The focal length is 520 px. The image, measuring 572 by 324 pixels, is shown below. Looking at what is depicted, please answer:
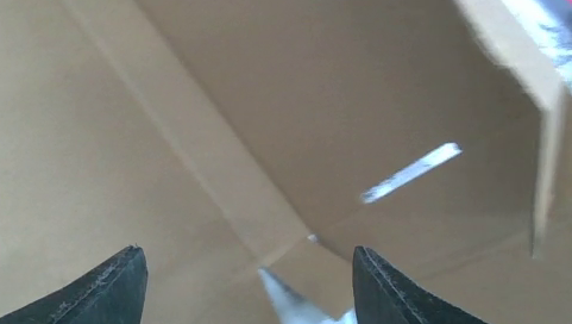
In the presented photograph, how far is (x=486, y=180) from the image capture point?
0.528ft

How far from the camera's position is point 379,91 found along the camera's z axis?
173 millimetres

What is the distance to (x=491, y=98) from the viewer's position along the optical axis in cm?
14.6

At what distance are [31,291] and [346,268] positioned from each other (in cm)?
13.1

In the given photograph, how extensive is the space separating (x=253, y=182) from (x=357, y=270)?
0.112 m

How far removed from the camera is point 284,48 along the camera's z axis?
0.195 meters

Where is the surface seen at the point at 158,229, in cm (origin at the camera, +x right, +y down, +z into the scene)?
(-5.2, 2.8, 20.9)

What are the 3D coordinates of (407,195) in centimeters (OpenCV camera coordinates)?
(4.4, 1.2, 18.6)

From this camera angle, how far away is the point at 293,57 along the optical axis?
0.636 feet

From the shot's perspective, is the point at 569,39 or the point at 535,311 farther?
the point at 569,39

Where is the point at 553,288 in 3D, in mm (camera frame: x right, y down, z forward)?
(85, 40, 162)

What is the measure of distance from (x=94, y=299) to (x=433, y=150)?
11.5cm

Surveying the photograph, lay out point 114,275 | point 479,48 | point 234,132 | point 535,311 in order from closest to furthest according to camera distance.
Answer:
point 114,275
point 479,48
point 535,311
point 234,132

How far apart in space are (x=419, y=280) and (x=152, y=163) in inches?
4.71

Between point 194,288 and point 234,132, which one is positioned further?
point 234,132

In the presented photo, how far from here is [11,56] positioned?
207 mm

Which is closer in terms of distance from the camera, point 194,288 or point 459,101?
point 459,101

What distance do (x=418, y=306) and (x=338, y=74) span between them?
0.340 ft

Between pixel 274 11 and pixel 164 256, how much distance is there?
10.4 cm

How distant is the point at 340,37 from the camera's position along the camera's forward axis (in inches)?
6.84

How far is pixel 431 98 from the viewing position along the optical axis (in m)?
0.160

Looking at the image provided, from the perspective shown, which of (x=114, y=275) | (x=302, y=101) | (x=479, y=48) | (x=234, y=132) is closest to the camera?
(x=114, y=275)

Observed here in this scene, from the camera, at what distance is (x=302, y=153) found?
21.7 cm
